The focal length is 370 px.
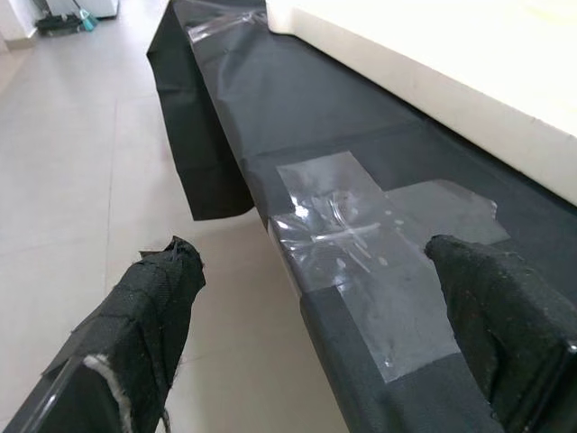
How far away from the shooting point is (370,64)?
0.356 m

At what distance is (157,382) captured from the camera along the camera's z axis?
0.075m

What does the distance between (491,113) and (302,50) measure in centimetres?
25.5

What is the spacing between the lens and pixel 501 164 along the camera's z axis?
250 millimetres

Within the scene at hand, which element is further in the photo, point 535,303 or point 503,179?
point 503,179

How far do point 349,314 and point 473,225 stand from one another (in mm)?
91

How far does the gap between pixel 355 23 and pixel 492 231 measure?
0.292 m

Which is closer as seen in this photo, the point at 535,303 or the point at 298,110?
the point at 535,303

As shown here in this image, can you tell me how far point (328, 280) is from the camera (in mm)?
196

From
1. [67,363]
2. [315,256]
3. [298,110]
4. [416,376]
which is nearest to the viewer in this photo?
[67,363]

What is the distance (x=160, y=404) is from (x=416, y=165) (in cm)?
22.5

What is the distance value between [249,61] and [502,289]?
40.5 centimetres

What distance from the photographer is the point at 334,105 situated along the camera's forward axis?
32.9cm

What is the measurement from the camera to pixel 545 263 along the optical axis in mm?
187

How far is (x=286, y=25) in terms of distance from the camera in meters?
0.472

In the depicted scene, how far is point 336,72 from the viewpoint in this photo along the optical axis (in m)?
0.385

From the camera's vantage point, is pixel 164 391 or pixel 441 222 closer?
pixel 164 391

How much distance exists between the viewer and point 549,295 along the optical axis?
6.8 centimetres

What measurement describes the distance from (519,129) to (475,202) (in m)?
0.062

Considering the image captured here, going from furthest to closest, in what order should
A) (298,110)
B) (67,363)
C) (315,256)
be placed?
(298,110), (315,256), (67,363)

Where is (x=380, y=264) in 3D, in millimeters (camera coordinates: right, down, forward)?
(48, 26, 201)

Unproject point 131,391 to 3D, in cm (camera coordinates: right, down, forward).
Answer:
(-2.9, 3.1, 6.6)

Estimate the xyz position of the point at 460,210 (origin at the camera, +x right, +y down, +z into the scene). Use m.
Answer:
(0.100, -0.004, 0.219)
